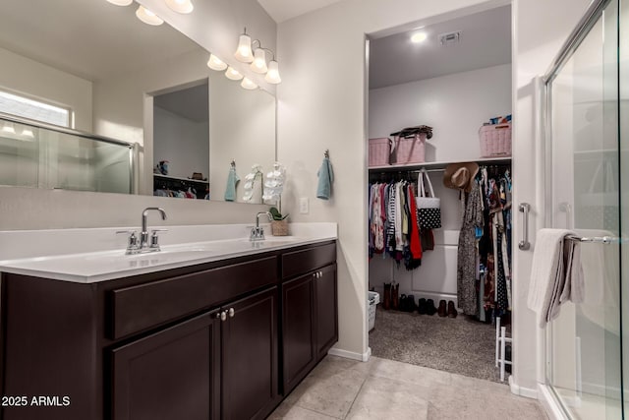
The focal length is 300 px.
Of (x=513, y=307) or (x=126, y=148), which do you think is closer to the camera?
(x=126, y=148)

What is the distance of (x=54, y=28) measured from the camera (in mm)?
1211

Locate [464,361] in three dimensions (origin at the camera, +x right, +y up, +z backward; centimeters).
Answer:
(107, -108, -215)

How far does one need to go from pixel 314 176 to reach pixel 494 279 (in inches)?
74.7

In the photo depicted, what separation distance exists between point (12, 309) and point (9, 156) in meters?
0.53

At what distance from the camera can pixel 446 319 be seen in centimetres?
306

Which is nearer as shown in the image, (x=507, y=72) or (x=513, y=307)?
(x=513, y=307)

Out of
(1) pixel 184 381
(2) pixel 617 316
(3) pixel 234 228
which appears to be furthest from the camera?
(3) pixel 234 228

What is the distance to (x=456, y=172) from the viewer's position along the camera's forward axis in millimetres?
3008

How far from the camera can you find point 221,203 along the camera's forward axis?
2039 millimetres

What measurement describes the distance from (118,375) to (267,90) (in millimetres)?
2145

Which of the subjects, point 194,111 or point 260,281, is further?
point 194,111

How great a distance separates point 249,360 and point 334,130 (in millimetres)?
1646

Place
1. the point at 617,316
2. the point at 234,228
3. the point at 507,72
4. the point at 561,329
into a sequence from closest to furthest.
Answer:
the point at 617,316, the point at 561,329, the point at 234,228, the point at 507,72

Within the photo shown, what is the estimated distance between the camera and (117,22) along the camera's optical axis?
1.42 meters

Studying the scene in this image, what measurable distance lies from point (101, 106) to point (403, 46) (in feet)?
8.27

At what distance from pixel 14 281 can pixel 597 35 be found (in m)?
2.42

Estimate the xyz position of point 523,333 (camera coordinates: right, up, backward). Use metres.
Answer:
(1.22, -0.72, -1.77)

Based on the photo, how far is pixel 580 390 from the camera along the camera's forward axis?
1.42 m

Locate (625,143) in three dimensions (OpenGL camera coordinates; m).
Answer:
(1.19, 0.26, -1.16)

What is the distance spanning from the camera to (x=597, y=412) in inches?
50.7

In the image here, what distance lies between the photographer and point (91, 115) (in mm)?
1305

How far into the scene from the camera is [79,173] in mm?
1262
